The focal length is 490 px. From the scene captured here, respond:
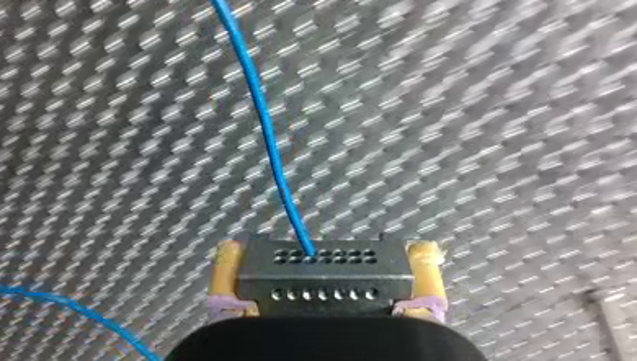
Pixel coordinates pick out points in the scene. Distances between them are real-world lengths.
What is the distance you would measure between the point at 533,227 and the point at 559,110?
0.234 ft

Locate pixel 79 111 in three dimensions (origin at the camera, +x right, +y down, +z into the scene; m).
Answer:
(-0.134, -0.039, 0.279)

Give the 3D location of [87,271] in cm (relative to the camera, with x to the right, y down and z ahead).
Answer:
(-16.5, 6.5, 35.1)

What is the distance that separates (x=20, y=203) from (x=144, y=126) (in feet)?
0.384

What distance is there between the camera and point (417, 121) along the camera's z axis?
25.1 cm

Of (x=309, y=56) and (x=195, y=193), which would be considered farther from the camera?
(x=195, y=193)

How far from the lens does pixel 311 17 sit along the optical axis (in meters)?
0.231

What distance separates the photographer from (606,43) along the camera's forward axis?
0.713 ft

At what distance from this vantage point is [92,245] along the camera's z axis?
336 mm

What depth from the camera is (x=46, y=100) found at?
27.8 cm

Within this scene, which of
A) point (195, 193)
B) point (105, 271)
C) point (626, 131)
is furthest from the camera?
point (105, 271)

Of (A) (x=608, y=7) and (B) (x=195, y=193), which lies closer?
(A) (x=608, y=7)

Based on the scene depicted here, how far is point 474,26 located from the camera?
22.2cm

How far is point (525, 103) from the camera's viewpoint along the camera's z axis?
23.8 cm

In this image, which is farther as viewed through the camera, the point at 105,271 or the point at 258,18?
the point at 105,271

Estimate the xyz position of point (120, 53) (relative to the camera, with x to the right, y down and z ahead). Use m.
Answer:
(-0.102, -0.066, 0.256)

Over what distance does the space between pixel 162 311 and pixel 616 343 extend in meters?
0.310

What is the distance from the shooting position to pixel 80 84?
0.883 feet

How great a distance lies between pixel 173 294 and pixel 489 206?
223 mm

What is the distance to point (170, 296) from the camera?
13.87 inches

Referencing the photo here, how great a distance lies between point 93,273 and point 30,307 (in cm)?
7.8

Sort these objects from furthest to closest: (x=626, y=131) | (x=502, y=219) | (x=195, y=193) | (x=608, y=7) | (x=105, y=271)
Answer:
(x=105, y=271), (x=195, y=193), (x=502, y=219), (x=626, y=131), (x=608, y=7)

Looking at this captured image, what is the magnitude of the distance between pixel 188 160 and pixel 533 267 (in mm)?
212
